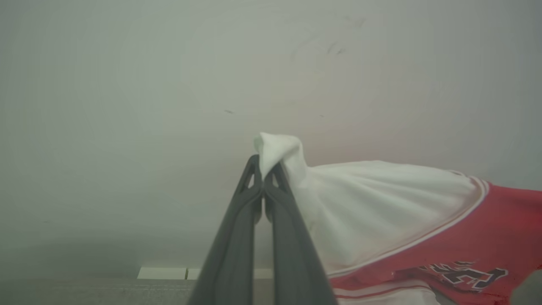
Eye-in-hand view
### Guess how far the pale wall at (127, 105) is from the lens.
0.269 m

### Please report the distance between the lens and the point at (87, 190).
0.327 m

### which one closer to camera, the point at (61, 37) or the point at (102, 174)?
the point at (61, 37)

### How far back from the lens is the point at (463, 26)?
0.224 m

